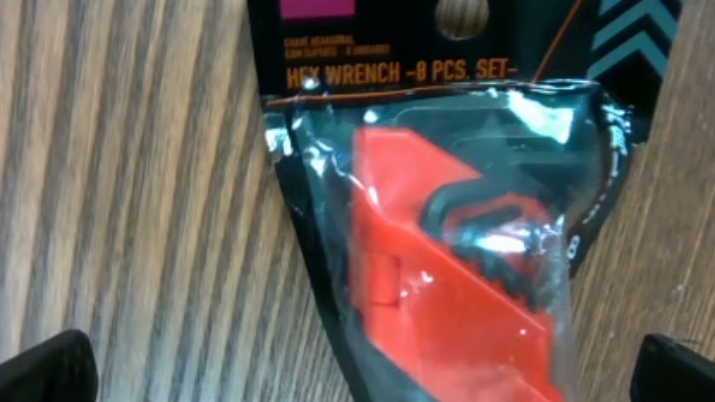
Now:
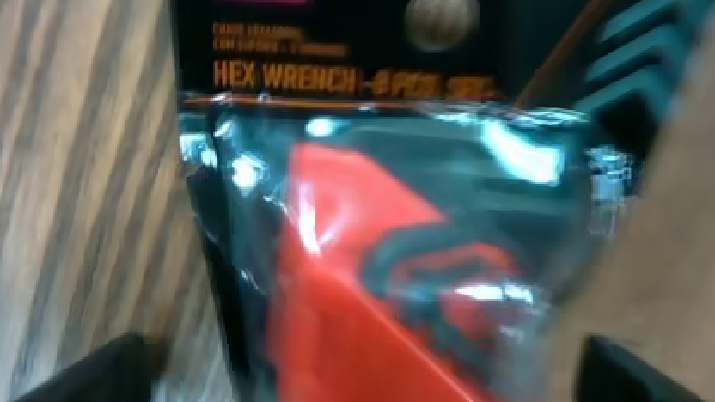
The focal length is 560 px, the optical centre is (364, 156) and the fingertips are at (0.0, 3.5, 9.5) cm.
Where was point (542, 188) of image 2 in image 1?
[562, 142]
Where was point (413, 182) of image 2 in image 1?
[454, 149]
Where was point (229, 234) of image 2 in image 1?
[312, 205]
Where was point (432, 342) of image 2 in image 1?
[484, 270]
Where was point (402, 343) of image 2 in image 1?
[461, 272]
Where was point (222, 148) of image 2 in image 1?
[299, 138]
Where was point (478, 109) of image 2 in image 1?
[503, 83]
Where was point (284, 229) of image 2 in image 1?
[355, 195]
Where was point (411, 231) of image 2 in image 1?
[456, 187]
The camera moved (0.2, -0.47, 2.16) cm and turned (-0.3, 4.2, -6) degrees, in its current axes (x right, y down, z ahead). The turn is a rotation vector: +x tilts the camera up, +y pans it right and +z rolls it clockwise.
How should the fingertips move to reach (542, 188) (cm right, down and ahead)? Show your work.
Same point in image 1: (562, 142)
Lens distortion: small
Without the rotation = (562, 142) rotated by (0.3, -4.2, 6) degrees = (518, 158)
Disparity in y = 158 − 188 = -30 px
Pixels from centre = 158 − 156 = 2 px
Depth = (focal length × move down − pixels from centre × move ahead) / disparity = (560 × (-0.47) − 2 × 2.16) / (-30) = (-263.2 − 4.32) / (-30) = -267.52 / (-30) = 8.9 cm
Right of the camera = (x − centre x) × depth / focal length = (542 − 364) × 8.9 / 560 = 2.8 cm
Down from the camera = (y − centre y) × depth / focal length = (188 − 156) × 8.9 / 560 = 0.5 cm
Offset = (right, down, depth) − fingertips = (2.8, 0.5, 8.9) − (0.0, 3.5, 9.5) = (2.8, -3.0, -0.6) cm
Between the fingers? no
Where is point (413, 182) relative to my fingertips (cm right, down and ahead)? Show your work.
Same point in image 1: (454, 149)
Lens distortion: small
Without the rotation = (454, 149) rotated by (0.3, -4.2, 6) degrees = (413, 153)
Disparity in y = 153 − 182 = -29 px
Pixels from centre = 153 − 156 = -3 px
Depth = (focal length × move down − pixels from centre × move ahead) / disparity = (560 × (-0.47) − (-3) × 2.16) / (-29) = (-263.2 − (-6.48)) / (-29) = -256.72 / (-29) = 8.9 cm
Right of the camera = (x − centre x) × depth / focal length = (413 − 364) × 8.9 / 560 = 0.8 cm
Down from the camera = (y − centre y) × depth / focal length = (182 − 156) × 8.9 / 560 = 0.4 cm
Offset = (right, down, depth) − fingertips = (0.8, 0.4, 8.9) − (0.0, 3.5, 9.5) = (0.8, -3.1, -0.6) cm
Between the fingers? no
